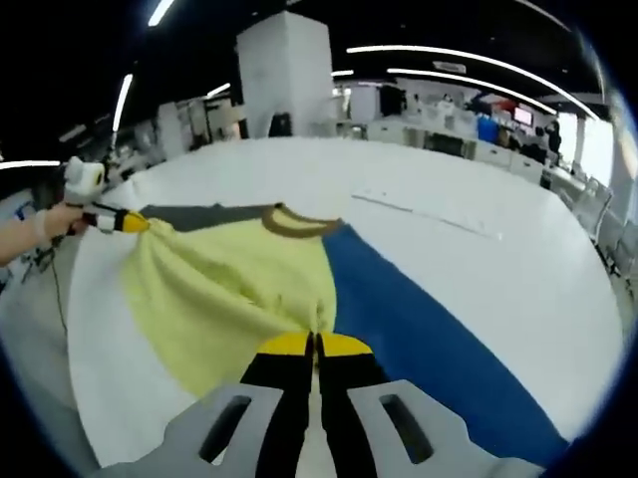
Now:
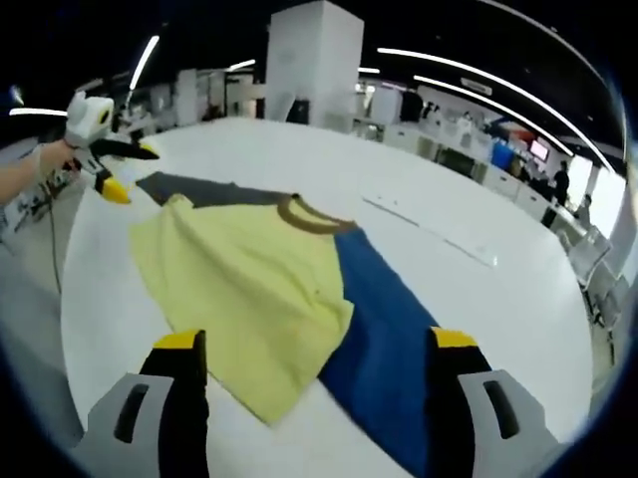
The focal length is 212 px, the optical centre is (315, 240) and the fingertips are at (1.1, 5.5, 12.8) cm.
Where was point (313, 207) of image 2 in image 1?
[297, 213]
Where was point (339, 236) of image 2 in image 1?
[327, 236]
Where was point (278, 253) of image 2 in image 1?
[264, 265]
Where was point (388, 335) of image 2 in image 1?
[386, 329]
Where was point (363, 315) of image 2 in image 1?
[358, 312]
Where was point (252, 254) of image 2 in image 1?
[239, 269]
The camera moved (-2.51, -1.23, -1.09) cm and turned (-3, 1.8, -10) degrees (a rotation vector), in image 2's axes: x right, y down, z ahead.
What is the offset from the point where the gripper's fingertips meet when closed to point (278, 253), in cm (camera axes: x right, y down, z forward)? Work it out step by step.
Match in image 1: (264, 265)
Lens distortion: small
With the camera's turn undone = (264, 265) rotated by (3, -1.8, 10) degrees = (255, 244)
Disparity in x = 255 − 278 = -23 px
Pixels from centre = 255 − 315 = -60 px
Depth = (focal length × move right − pixels from centre × move ahead) / disparity = (212 × (-2.51) − (-60) × (-1.09)) / (-23) = (-532.12 − 65.4) / (-23) = -597.52 / (-23) = 26.0 cm
Right of the camera = (x − centre x) × depth / focal length = (278 − 315) × 26.0 / 212 = -4.5 cm
Down from the camera = (y − centre y) × depth / focal length = (253 − 240) × 26.0 / 212 = 1.6 cm
From the fingertips = (right, down, depth) − fingertips = (-4.5, 1.6, 26.0) − (1.1, 5.5, 12.8) = (-5.6, -3.9, 13.2) cm
Between the fingers? no
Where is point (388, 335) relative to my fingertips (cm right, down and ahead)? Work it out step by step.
Match in image 1: (386, 329)
Lens distortion: too large to triangulate
Depth ≈ 18.0 cm
Right of the camera ≈ 7.0 cm
Down from the camera ≈ 9.1 cm
From the fingertips = (right, down, depth) − fingertips = (7.0, 9.1, 18.0) − (1.1, 5.5, 12.8) = (5.9, 3.6, 5.2) cm
Between the fingers? no
